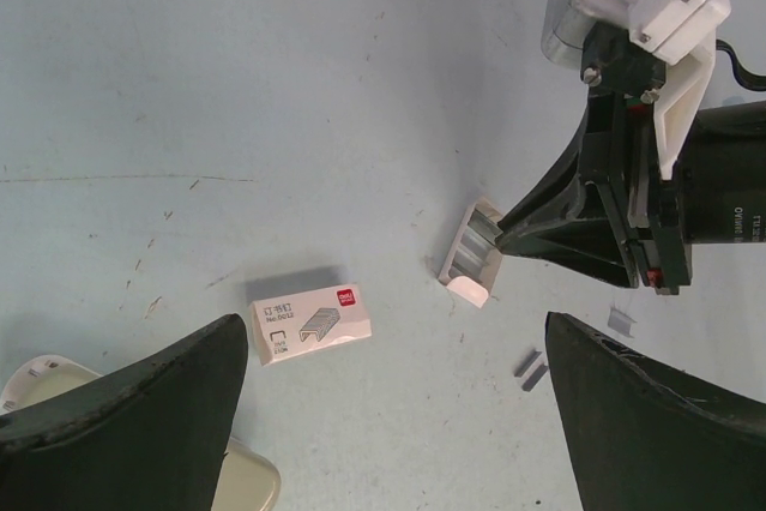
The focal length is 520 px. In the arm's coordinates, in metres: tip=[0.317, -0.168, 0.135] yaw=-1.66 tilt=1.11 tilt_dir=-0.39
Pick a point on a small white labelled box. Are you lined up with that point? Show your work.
Small white labelled box: pixel (307, 322)
Where the gripper would land, going straight down: (279, 331)
Offset right in the picture ≈ 0.014 m
Offset up in the picture ≈ 0.004 m
Picture right, in the arm's axes = (cos(yaw), sin(yaw)) = (cos(-1.66), sin(-1.66)) = (-0.089, -0.996)
Picture up, in the arm's axes = (-sin(yaw), cos(yaw)) = (0.996, -0.089)
Move = offset right × picture right + offset up × picture up = 0.014 × (-0.089, -0.996) + 0.004 × (0.996, -0.089) = (0.003, -0.014) m
Goal = tip + move = (0.317, -0.168) + (0.003, -0.014) = (0.320, -0.182) m
Distance to move = √(0.003² + (-0.014)²) = 0.014 m
Lined up (within 0.02 m)? 0.014 < 0.02, so yes
